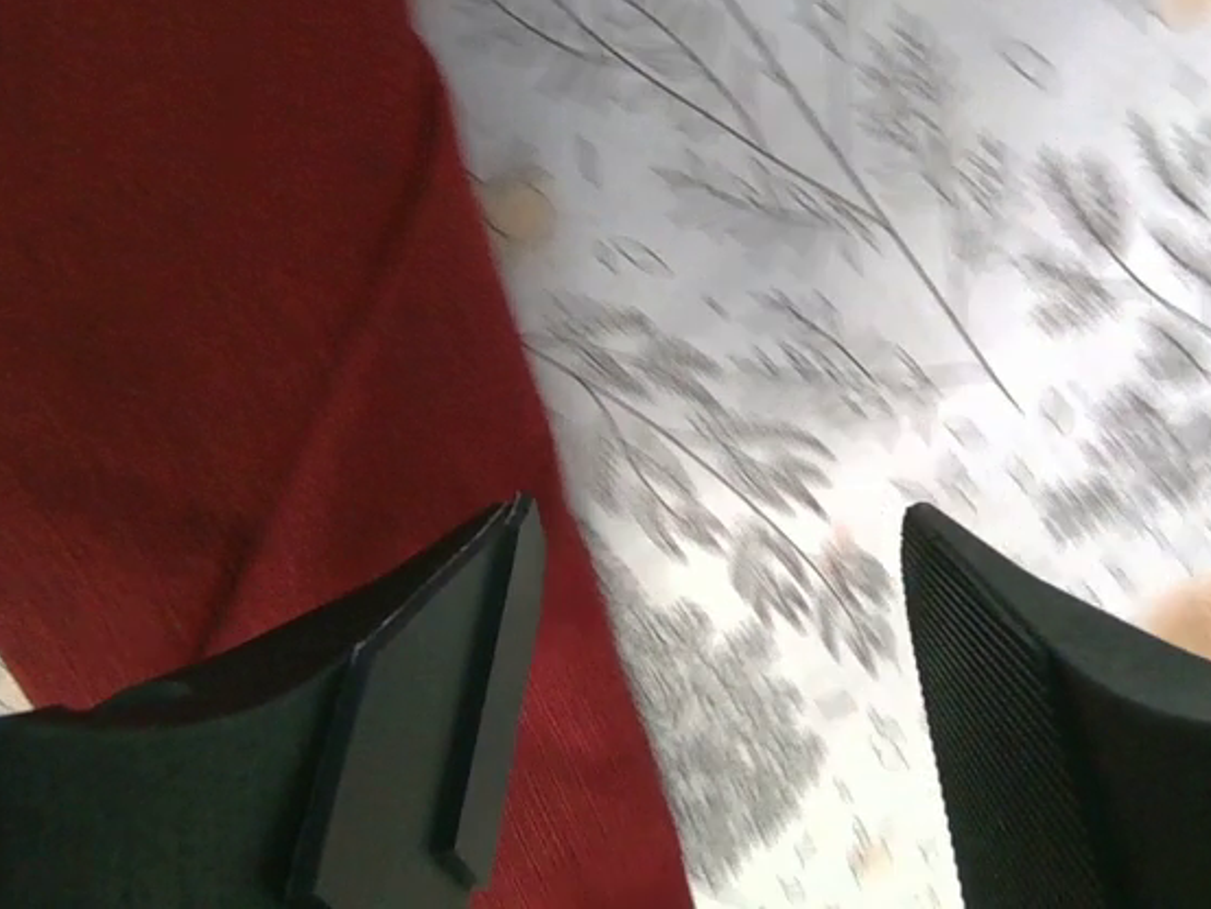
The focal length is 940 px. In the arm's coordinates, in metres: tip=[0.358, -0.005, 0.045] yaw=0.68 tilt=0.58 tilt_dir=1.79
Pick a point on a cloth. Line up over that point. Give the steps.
Cloth: at (167, 379)
Spot straight below the gripper: (673, 442)
Gap right in the picture ≈ -0.082 m
Gap up in the picture ≈ 0.020 m
Picture right, in the arm's axes = (cos(yaw), sin(yaw)) = (cos(0.68), sin(0.68)) = (0.778, 0.629)
Picture up, in the arm's axes = (-sin(yaw), cos(yaw)) = (-0.629, 0.778)
Move = gap right × picture right + gap up × picture up = -0.082 × (0.778, 0.629) + 0.020 × (-0.629, 0.778) = (-0.076, -0.036) m
New position = tip + move = (0.358, -0.005) + (-0.076, -0.036) = (0.282, -0.041) m
Length of the move = √((-0.076)² + (-0.036)²) = 0.084 m
Already lined up (within 0.02 m)? 0.084 ≥ 0.02, so no
